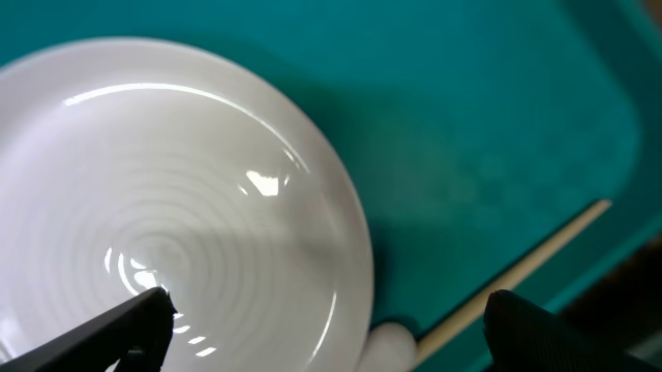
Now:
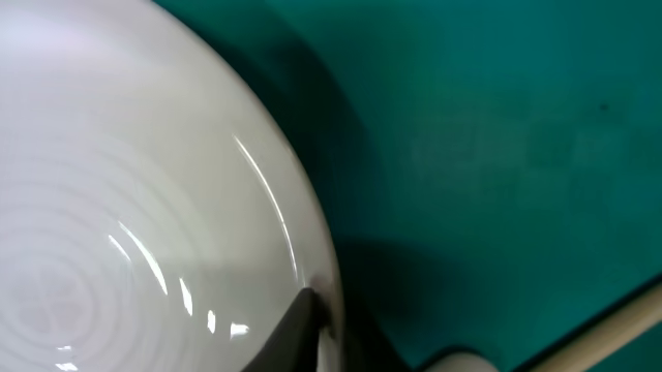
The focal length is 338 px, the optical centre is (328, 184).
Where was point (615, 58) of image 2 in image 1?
[471, 141]
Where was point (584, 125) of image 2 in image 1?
[457, 178]
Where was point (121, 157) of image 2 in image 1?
[166, 183]
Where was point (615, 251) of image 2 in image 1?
[478, 256]
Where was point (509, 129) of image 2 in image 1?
[414, 178]
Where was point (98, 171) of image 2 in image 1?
[149, 191]
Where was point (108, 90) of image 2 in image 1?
[163, 139]
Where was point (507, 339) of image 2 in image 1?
[415, 314]
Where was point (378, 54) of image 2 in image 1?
[337, 129]
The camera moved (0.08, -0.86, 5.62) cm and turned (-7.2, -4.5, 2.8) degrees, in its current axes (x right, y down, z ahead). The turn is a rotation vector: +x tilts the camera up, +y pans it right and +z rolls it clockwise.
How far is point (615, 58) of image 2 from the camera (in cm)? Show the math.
Match in image 1: (471, 141)
Lens distortion: small
Corrected for the turn = (471, 141) rotated by (7.2, 4.5, -2.8) degrees = (504, 86)
Disparity in x = 504 - 615 = -111 px
Pixels from centre = 504 - 328 = 176 px
Depth = (focal length × move right - pixels from centre × move ahead) / disparity = (338 × 0.08 - 176 × 5.62) / (-111) = (27.04 - 989.12) / (-111) = -962.08 / (-111) = 8.7 cm
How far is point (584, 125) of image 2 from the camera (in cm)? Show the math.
Match in image 1: (457, 178)
Lens distortion: small
Corrected for the turn = (457, 178) rotated by (7.2, 4.5, -2.8) degrees = (489, 127)
Disparity in x = 489 - 584 = -95 px
Pixels from centre = 489 - 328 = 161 px
Depth = (focal length × move right - pixels from centre × move ahead) / disparity = (338 × 0.08 - 161 × 5.62) / (-95) = (27.04 - 904.82) / (-95) = -877.78 / (-95) = 9.2 cm
